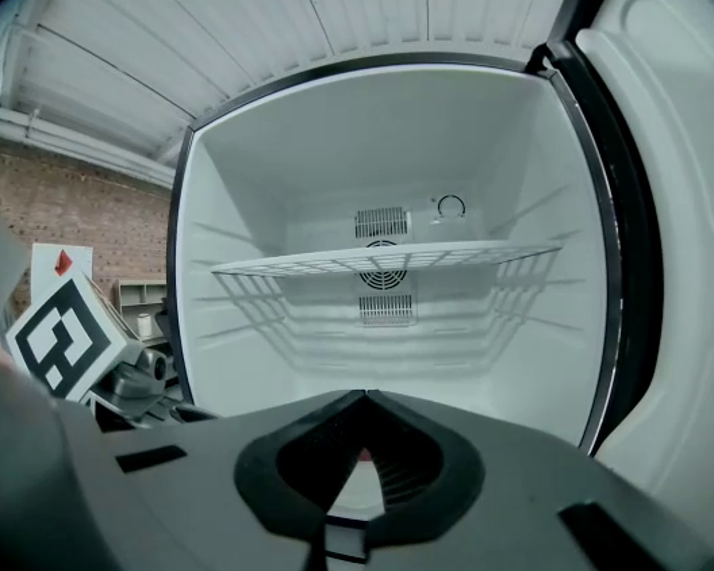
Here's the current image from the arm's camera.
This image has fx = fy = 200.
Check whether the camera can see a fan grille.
yep
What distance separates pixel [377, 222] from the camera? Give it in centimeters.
about 33.4 cm
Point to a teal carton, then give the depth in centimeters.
I don't see any teal carton in this image.
